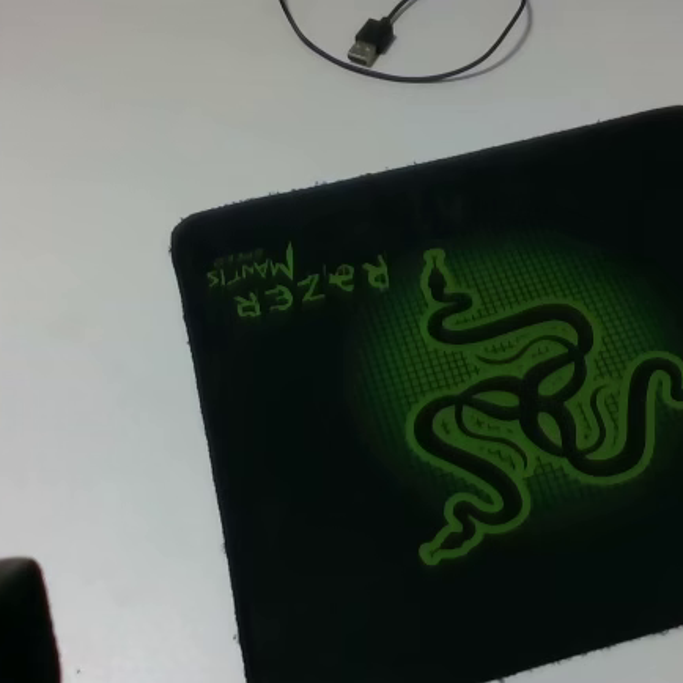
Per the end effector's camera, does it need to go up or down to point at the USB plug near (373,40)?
Seen from the hand camera, aiming at the USB plug near (373,40) calls for a shift up.
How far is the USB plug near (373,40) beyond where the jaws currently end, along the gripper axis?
Along the tool axis, the USB plug near (373,40) sits beyond the tool tip by 17.4 in.
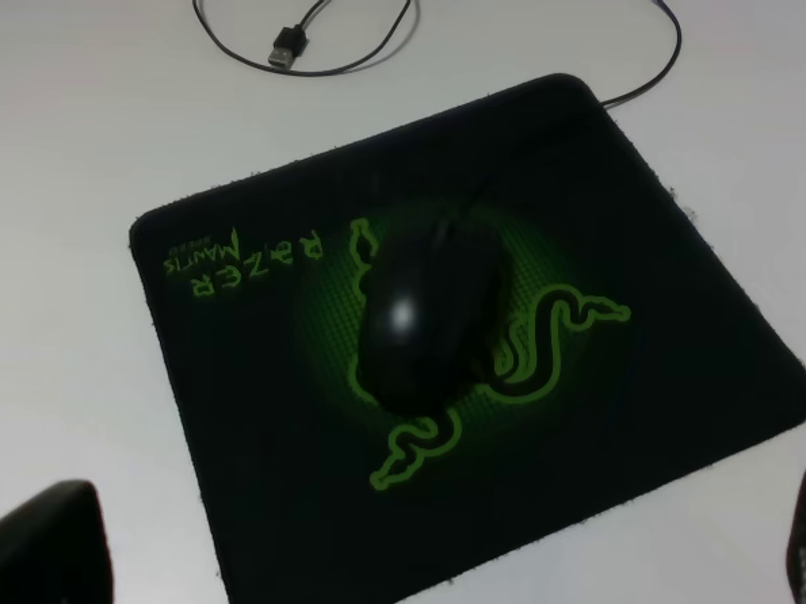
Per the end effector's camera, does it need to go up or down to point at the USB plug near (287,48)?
Seen from the hand camera, aiming at the USB plug near (287,48) calls for a shift up.
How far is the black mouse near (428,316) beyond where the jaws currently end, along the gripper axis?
Along the tool axis, the black mouse near (428,316) sits beyond the tool tip by 9.4 in.
